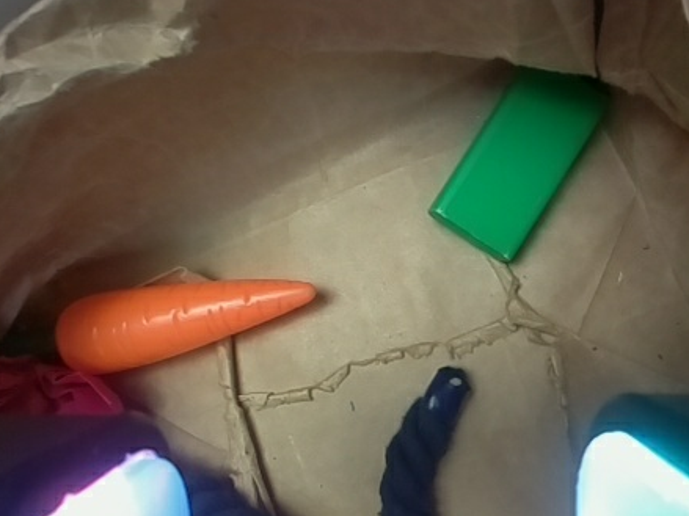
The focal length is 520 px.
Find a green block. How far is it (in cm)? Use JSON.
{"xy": [518, 162], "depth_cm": 16.1}
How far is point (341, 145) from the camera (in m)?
0.187
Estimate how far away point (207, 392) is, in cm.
18.9
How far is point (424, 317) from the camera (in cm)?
17.8
